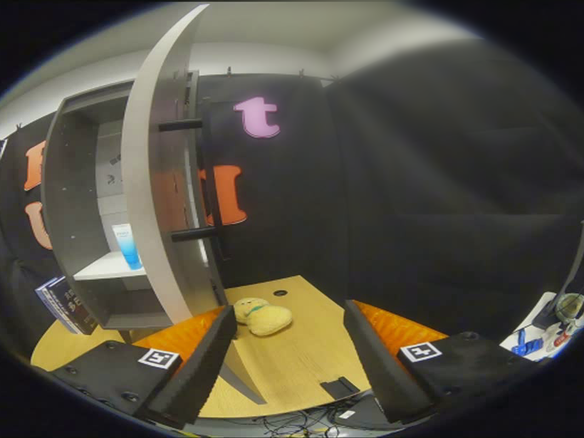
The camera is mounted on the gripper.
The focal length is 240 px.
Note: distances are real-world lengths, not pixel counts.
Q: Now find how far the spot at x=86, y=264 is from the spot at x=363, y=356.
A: 77.6 cm
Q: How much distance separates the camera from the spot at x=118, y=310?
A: 58.0 cm
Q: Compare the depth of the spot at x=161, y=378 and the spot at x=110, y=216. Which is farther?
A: the spot at x=110, y=216
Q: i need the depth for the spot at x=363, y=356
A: 10.9 cm
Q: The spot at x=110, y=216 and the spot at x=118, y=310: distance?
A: 36.2 cm
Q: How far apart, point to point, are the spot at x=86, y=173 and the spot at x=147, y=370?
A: 84.6 cm
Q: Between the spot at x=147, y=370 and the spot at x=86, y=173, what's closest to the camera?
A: the spot at x=147, y=370
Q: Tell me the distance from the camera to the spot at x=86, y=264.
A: 47.9 cm
